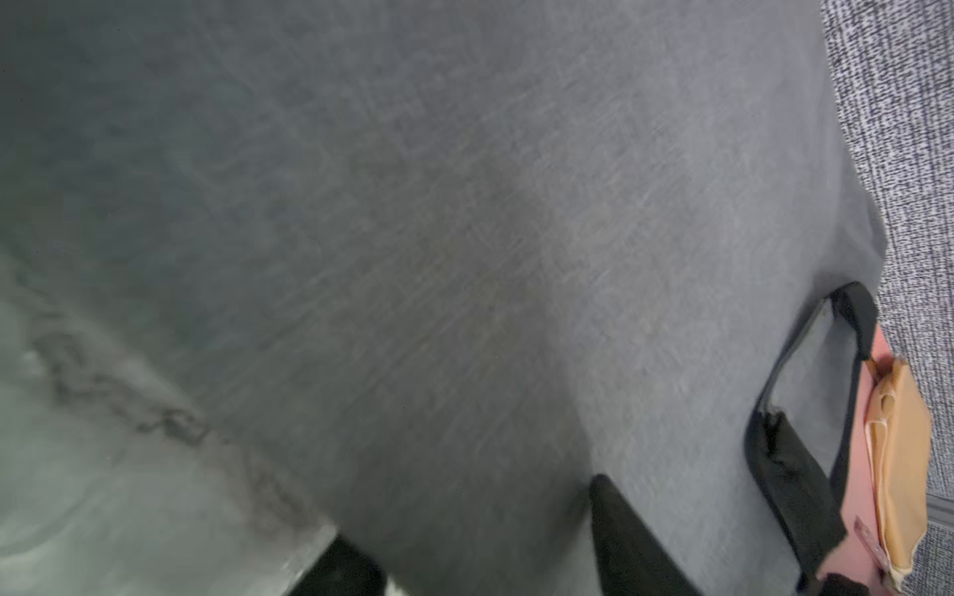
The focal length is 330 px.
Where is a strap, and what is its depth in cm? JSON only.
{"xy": [803, 495], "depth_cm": 15.0}
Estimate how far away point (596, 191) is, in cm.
9.5
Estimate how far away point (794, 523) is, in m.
0.150
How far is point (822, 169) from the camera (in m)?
0.193
